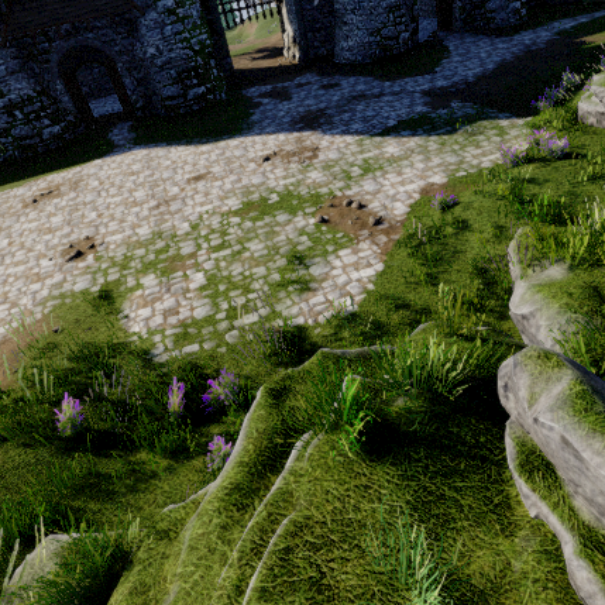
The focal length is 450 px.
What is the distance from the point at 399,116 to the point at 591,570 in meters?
16.2

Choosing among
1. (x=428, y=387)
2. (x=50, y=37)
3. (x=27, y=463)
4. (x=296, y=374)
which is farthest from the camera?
(x=50, y=37)

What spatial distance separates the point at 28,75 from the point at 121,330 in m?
17.9

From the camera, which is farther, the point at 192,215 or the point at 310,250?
the point at 192,215

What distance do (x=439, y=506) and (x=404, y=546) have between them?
49 cm

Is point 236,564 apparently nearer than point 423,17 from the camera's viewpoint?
Yes

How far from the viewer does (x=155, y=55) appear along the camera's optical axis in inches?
842

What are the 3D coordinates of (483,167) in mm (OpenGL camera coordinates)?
(5211, 3947, -12510)

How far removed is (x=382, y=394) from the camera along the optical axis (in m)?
5.20

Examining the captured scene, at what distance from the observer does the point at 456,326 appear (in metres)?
6.55

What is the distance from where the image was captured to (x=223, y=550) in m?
4.30

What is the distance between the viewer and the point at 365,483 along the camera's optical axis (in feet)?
13.6

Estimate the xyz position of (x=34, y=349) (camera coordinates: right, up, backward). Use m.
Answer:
(-5.81, -0.94, -10.13)

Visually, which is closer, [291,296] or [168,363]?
[168,363]

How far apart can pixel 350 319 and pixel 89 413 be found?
16.5 ft

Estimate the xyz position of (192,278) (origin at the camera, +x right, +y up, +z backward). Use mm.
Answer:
(-2693, 657, -11170)

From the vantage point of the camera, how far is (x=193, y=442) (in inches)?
292

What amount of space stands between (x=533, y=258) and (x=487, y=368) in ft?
12.3

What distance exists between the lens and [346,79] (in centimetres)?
2266

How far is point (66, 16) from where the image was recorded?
19189mm

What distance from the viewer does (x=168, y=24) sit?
20682mm

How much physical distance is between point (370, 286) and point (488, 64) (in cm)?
1714

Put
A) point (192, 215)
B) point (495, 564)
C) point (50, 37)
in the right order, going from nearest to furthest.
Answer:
point (495, 564)
point (192, 215)
point (50, 37)
